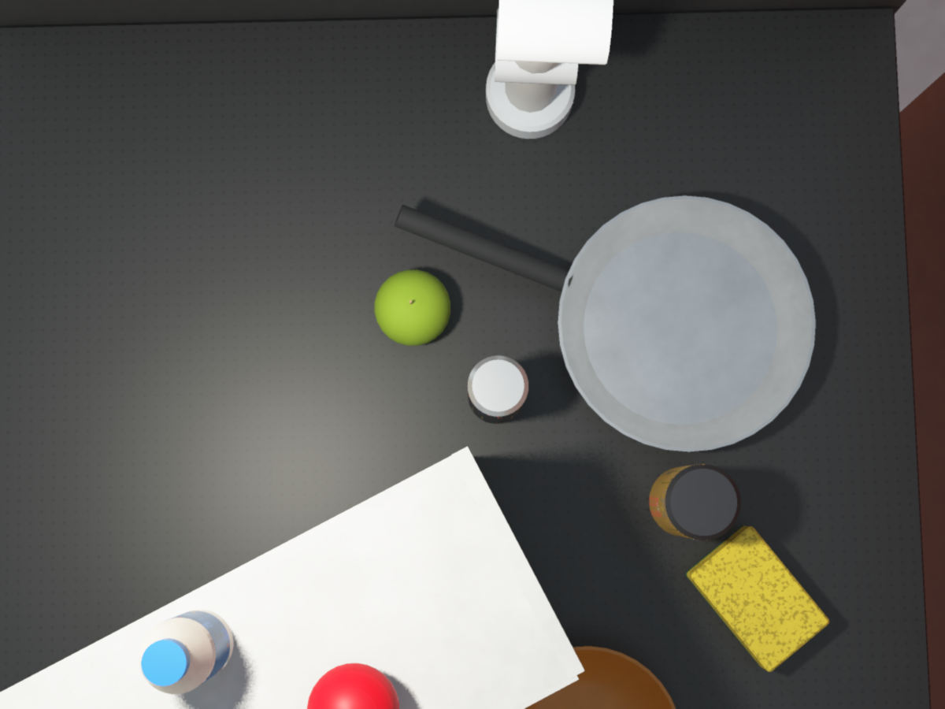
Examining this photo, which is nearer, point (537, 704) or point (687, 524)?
point (687, 524)

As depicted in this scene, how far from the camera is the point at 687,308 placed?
1376mm

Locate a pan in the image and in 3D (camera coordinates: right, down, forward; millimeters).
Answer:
(671, 317), at (191, -35, 1375)

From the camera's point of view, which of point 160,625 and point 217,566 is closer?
point 160,625

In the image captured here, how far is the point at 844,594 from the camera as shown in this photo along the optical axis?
1.353 meters

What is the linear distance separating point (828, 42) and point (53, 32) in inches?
30.01

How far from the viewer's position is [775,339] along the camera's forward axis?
4.505ft

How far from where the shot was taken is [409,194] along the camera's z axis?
54.78 inches

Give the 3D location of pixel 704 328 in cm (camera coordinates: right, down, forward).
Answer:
(22.3, -2.5, 137.4)

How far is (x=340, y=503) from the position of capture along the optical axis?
136.2cm

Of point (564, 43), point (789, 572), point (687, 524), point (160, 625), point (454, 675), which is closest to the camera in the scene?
point (564, 43)

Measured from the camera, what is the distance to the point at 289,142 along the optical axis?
139.6 centimetres

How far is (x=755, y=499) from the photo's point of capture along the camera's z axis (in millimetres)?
1362

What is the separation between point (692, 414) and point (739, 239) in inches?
6.84

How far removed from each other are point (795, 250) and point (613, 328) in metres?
0.194

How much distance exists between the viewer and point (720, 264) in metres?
1.380

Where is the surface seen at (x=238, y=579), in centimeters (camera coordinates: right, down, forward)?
(-17.6, 16.9, 107.6)

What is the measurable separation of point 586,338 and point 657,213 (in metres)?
0.136
